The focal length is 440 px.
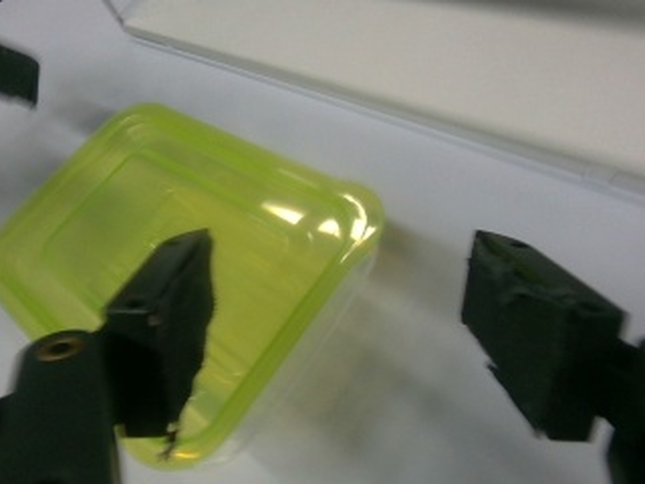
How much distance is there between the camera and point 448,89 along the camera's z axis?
0.704 ft

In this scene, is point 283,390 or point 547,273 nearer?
point 547,273

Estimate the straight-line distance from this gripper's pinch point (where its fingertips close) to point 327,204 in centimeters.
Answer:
8.0

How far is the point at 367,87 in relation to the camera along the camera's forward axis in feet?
0.752

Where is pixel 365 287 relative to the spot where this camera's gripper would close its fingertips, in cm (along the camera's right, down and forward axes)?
(1.6, 1.3, 7.7)

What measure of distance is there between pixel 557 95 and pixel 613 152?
36 millimetres

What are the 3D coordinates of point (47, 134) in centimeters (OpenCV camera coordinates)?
(-19.9, -7.8, 30.4)

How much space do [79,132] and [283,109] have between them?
5.99 inches

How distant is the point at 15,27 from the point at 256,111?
1.059ft

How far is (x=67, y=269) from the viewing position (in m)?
0.194

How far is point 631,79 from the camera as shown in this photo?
191mm

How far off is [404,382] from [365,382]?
0.014m

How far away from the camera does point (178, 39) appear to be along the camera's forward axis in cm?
29.7

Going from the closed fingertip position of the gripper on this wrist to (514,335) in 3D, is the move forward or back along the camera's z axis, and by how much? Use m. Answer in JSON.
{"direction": "back", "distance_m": 0.037}

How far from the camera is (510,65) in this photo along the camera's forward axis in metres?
0.211

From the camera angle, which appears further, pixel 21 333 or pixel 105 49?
pixel 105 49

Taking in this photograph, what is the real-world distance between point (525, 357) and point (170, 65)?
30.9cm

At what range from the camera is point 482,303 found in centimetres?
8.3

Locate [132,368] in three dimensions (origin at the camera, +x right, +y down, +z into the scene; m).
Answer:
(-0.029, 0.019, 0.065)

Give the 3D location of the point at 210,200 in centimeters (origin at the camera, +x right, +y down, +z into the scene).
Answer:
(-5.5, -2.0, 21.1)

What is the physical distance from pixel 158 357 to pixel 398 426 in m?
0.119

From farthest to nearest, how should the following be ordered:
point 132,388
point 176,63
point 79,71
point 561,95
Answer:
point 79,71, point 176,63, point 561,95, point 132,388

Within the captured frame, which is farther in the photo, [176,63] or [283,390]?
[176,63]

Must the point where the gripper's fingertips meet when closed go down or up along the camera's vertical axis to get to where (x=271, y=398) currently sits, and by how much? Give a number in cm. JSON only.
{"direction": "down", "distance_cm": 5.5}

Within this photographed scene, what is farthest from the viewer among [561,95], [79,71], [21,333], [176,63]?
[79,71]

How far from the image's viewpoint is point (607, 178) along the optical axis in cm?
18.6

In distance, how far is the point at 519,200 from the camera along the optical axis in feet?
0.630
